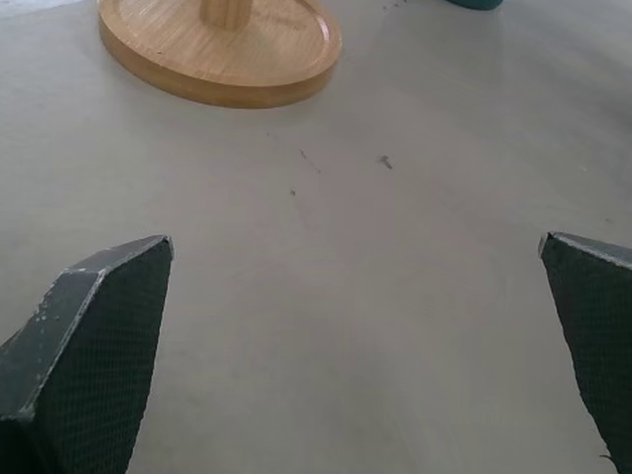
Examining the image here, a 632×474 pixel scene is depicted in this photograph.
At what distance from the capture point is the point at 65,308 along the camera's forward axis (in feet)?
0.22

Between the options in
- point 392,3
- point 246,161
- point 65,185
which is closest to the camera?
point 65,185

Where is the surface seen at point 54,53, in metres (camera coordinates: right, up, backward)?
(-0.119, 0.084, -0.238)

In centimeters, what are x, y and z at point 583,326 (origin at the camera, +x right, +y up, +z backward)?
(4.4, -1.5, -8.8)

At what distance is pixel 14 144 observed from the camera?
0.20 m

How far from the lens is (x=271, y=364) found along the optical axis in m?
0.16

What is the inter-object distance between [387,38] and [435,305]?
203 mm

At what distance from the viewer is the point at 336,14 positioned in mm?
332

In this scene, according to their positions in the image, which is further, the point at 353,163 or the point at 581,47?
the point at 581,47

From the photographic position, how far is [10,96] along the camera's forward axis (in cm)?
21.1

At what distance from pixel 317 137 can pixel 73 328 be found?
7.64 inches

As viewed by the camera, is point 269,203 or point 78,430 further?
point 269,203

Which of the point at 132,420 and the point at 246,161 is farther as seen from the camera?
the point at 246,161

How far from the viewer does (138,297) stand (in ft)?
0.28

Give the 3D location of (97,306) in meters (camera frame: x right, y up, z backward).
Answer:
(-0.029, -0.009, -0.070)

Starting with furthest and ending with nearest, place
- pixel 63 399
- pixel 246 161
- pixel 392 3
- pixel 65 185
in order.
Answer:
1. pixel 392 3
2. pixel 246 161
3. pixel 65 185
4. pixel 63 399

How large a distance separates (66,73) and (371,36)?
0.18 metres

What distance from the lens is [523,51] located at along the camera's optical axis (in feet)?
1.20

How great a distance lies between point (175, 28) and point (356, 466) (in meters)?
0.22

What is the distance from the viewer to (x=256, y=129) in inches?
9.46

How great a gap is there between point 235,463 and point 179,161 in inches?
4.81

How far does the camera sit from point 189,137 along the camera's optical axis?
8.86 inches

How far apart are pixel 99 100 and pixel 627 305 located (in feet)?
0.70
